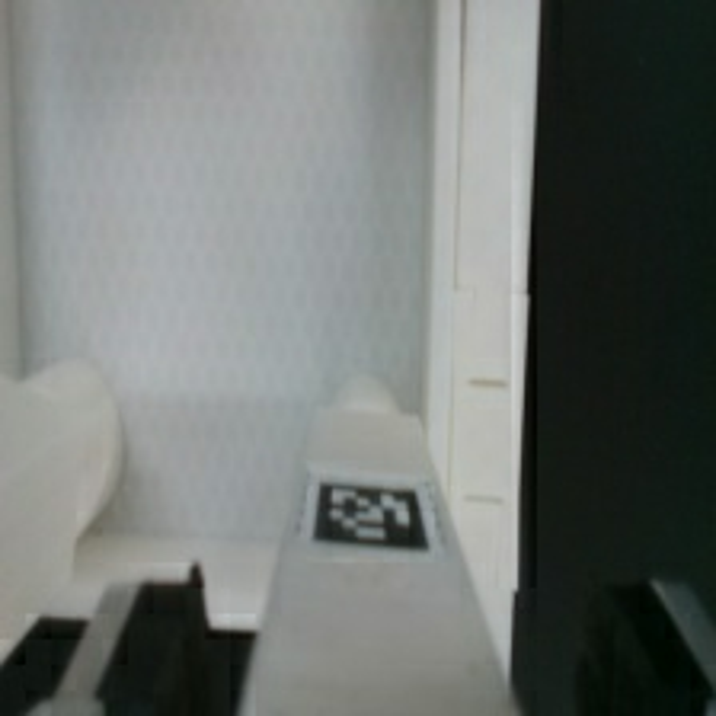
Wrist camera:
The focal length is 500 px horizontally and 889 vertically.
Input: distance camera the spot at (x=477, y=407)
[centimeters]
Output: About 15.0 cm.
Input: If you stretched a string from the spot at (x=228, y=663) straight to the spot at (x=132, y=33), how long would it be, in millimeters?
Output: About 122 mm.
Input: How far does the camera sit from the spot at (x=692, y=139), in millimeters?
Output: About 168 mm.
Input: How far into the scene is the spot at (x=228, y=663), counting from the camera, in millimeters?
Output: About 170 mm.
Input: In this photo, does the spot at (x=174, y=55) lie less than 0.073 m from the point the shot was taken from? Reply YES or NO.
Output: NO.
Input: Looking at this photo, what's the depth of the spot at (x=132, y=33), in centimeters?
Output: About 16.8 cm.
